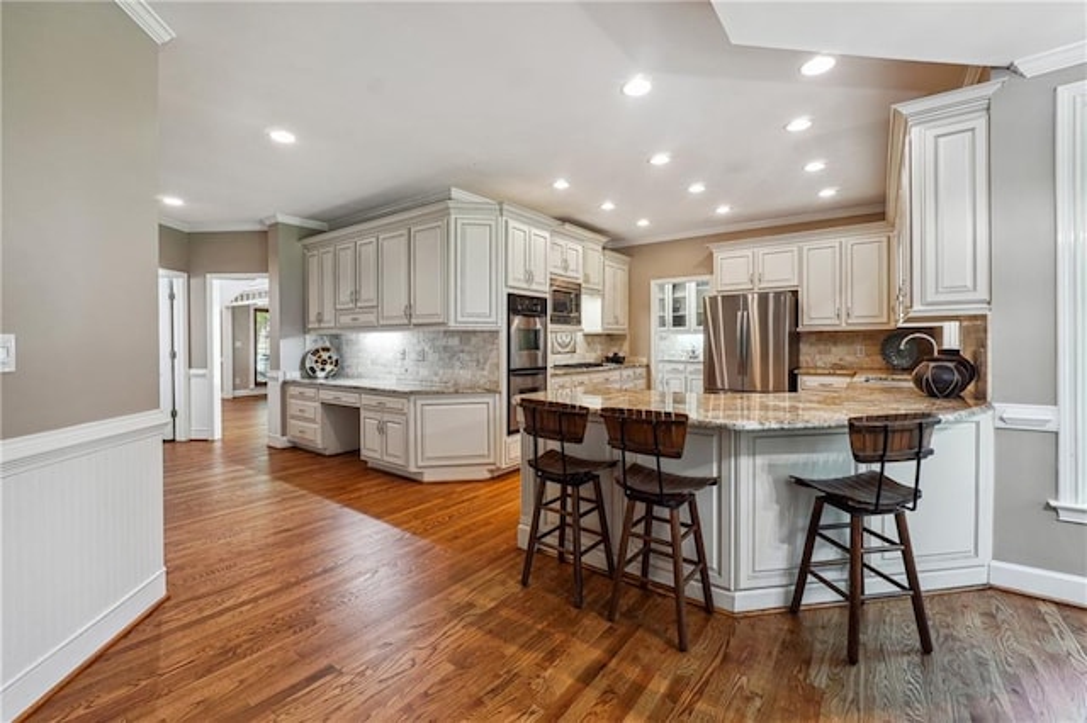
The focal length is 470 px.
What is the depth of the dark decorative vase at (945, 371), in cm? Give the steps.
Opposite edges: (912, 374), (978, 374)
Physical size ≈ 37.1 cm
Apparent size = 978 − 912 = 66 px
Depth = focal length × physical size ÷ apparent size = 470 × 37.1 ÷ 66 = 264.2 cm
